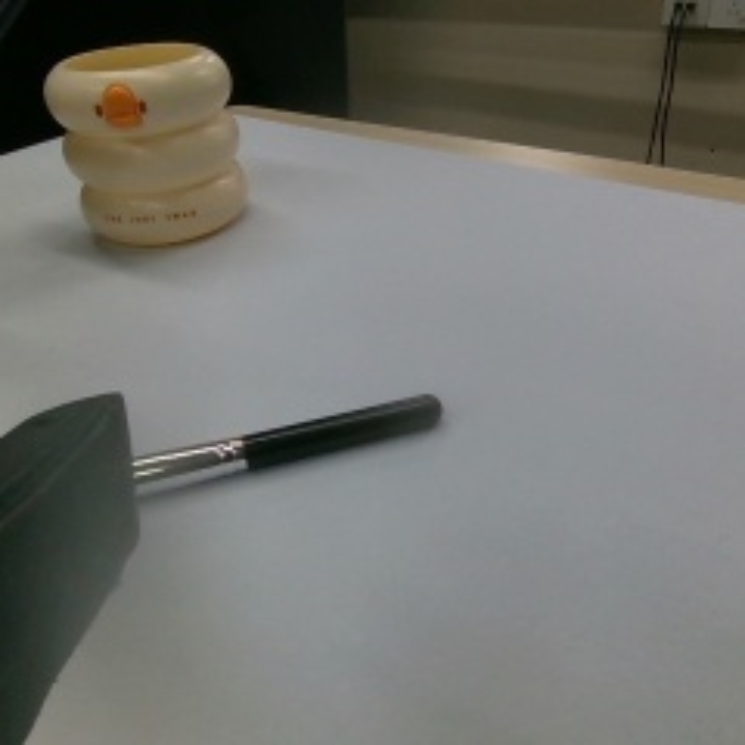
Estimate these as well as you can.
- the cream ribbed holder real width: 94 millimetres.
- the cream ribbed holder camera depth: 344 millimetres.
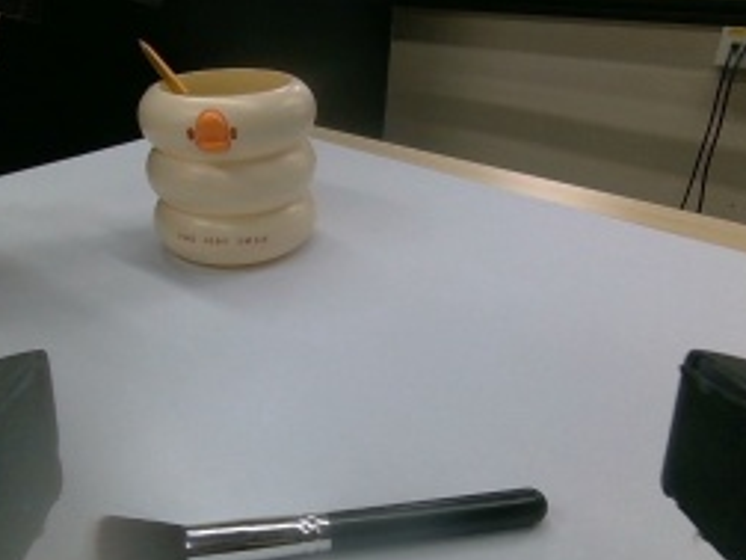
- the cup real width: 95 millimetres.
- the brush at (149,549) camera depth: 206 millimetres.
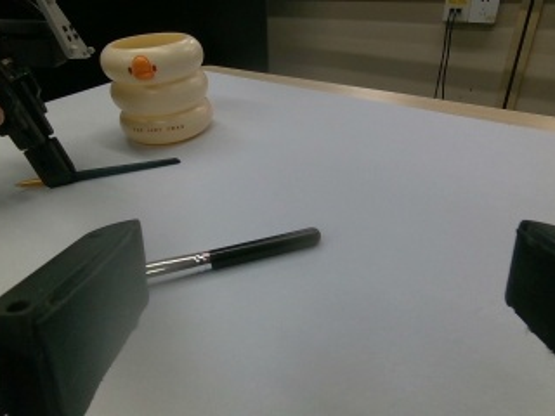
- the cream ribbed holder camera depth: 348 millimetres.
